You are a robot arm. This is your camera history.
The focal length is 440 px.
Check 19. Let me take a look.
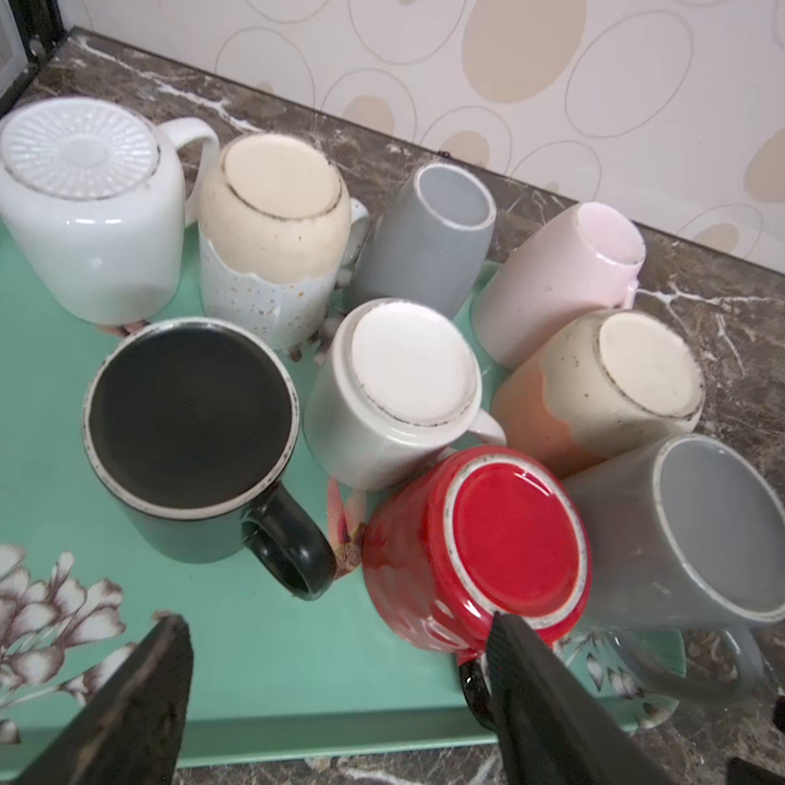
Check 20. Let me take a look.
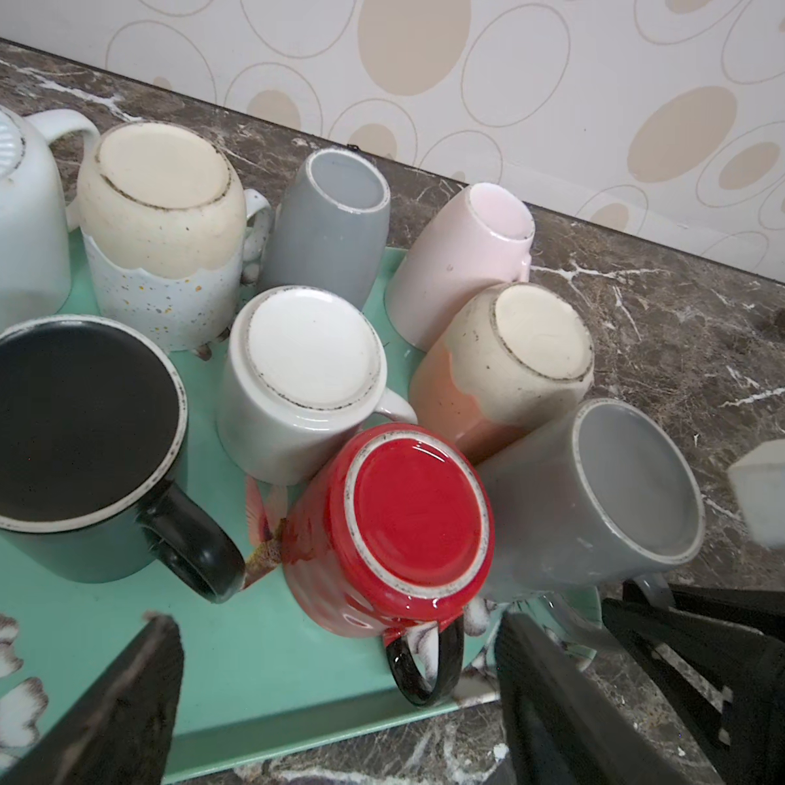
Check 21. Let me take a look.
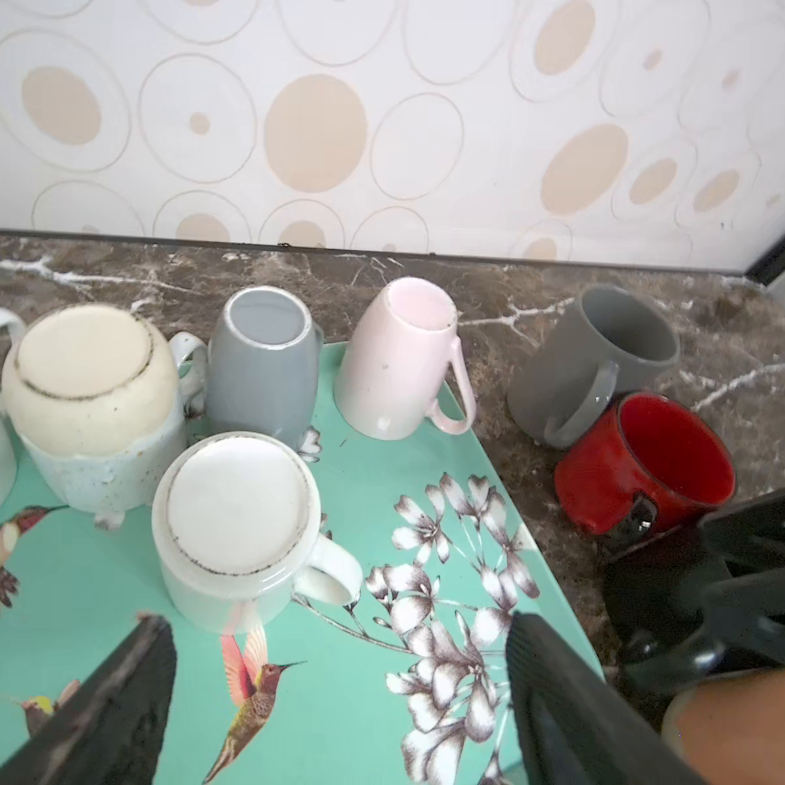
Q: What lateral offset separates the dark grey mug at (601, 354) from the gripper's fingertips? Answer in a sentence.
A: For the fingers to line up with the dark grey mug at (601, 354), the hand should shift 7.5 inches right.
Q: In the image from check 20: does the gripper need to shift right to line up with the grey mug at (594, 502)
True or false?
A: True.
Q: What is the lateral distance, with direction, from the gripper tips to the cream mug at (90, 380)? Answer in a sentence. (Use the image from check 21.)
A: Laterally, the cream mug at (90, 380) lies away from the gripper tips by 4.9 inches left.
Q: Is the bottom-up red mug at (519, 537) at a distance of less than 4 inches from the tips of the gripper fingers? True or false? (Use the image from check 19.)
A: False.
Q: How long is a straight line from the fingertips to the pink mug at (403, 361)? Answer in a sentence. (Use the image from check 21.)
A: The distance separating the pink mug at (403, 361) from the fingertips is 8.7 inches.
